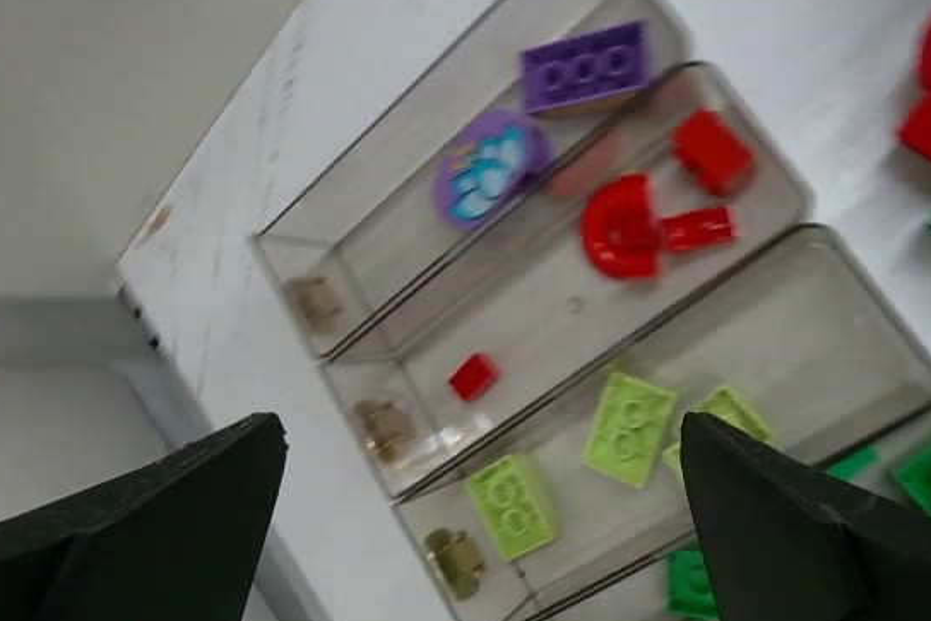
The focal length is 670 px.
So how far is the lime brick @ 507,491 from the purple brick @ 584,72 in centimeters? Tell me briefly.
roughly 21.2 cm
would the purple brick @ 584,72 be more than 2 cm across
Yep.
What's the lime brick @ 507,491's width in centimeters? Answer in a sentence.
It's about 3.7 cm across.
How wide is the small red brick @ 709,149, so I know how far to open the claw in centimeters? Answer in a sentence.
That'd be about 2.2 cm.
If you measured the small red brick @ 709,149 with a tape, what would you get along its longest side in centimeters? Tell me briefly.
Somewhere around 3.9 cm.
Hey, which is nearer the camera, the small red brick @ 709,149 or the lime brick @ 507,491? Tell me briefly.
The small red brick, it seems.
